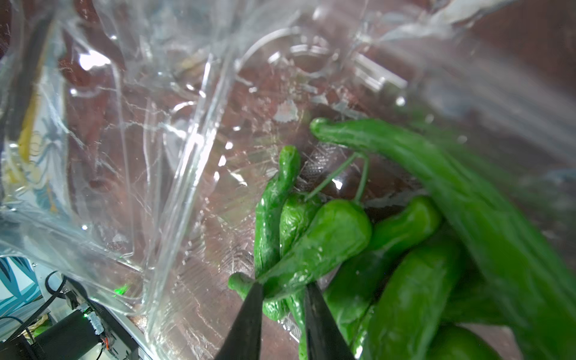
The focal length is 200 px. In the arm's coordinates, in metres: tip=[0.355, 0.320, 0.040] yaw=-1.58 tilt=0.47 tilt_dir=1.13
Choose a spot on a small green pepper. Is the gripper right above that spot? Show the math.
Small green pepper: pixel (337, 235)
Going straight down, the gripper lands at: (284, 292)
Error right in the image: about 0.021 m
Error up in the image: about 0.032 m
Image right, in the arm's axes = (cos(yaw), sin(yaw)) = (cos(-1.58), sin(-1.58)) = (-0.009, -1.000)
Image up, in the arm's axes = (-sin(yaw), cos(yaw)) = (1.000, -0.009)
Move = error right * image right + error up * image up = 0.021 * (-0.009, -1.000) + 0.032 * (1.000, -0.009) = (0.032, -0.021) m
Goal = tip + move = (0.355, 0.320) + (0.032, -0.021) = (0.387, 0.299) m
Distance to move = sqrt(0.032^2 + (-0.021)^2) = 0.038 m
Lined up (within 0.02 m)? 0.038 >= 0.02, so no
